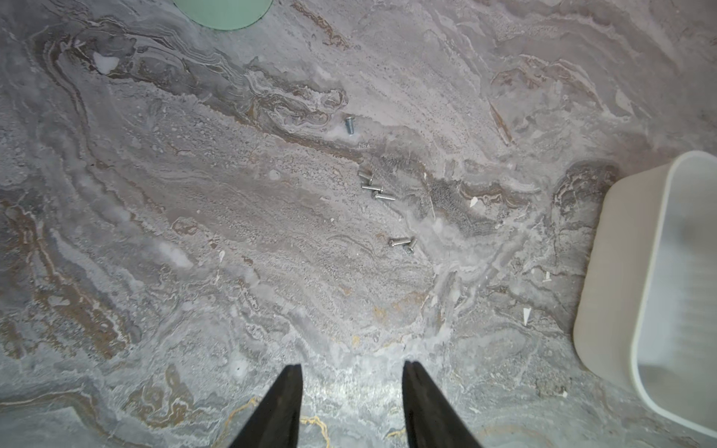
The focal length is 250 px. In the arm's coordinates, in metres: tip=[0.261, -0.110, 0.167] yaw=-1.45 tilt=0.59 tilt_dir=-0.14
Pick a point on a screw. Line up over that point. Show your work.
Screw: at (394, 241)
Going straight down, the gripper lands at: (325, 301)
Offset right in the image ≈ 0.068 m
Offset up in the image ≈ 0.055 m
Image right, in the arm's axes = (cos(yaw), sin(yaw)) = (cos(-1.45), sin(-1.45)) = (0.121, -0.993)
Image up, in the arm's axes = (-sin(yaw), cos(yaw)) = (0.993, 0.121)
Move = offset right × image right + offset up × image up = 0.068 × (0.121, -0.993) + 0.055 × (0.993, 0.121) = (0.063, -0.061) m
Target = tip + move = (0.261, -0.110) + (0.063, -0.061) = (0.324, -0.171) m
Distance to move = √(0.063² + (-0.061)²) = 0.088 m
Lined up before moving (within 0.02 m)? 0.088 ≥ 0.02, so no
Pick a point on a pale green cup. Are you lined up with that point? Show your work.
Pale green cup: at (220, 14)
Going straight down, the gripper lands at: (325, 301)
Offset right in the image ≈ -0.099 m
Offset up in the image ≈ 0.252 m
Image right, in the arm's axes = (cos(yaw), sin(yaw)) = (cos(-1.45), sin(-1.45)) = (0.121, -0.993)
Image up, in the arm's axes = (-sin(yaw), cos(yaw)) = (0.993, 0.121)
Move = offset right × image right + offset up × image up = -0.099 × (0.121, -0.993) + 0.252 × (0.993, 0.121) = (0.238, 0.129) m
Target = tip + move = (0.261, -0.110) + (0.238, 0.129) = (0.499, 0.019) m
Distance to move = √(0.238² + 0.129²) = 0.271 m
Lined up (within 0.02 m)? 0.271 ≥ 0.02, so no
